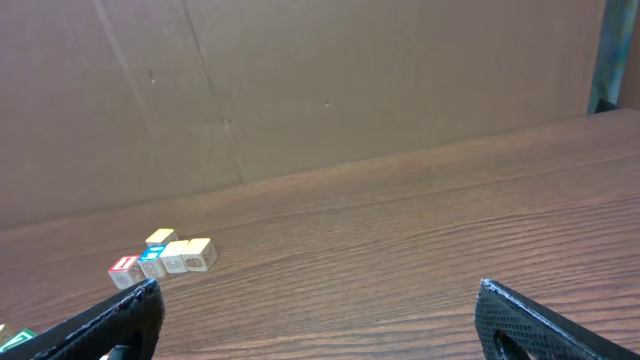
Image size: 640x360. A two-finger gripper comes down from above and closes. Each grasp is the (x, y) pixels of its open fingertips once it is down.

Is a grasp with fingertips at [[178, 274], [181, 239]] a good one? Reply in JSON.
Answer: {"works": true}

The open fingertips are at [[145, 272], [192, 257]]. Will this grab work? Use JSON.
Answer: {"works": false, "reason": "too_narrow"}

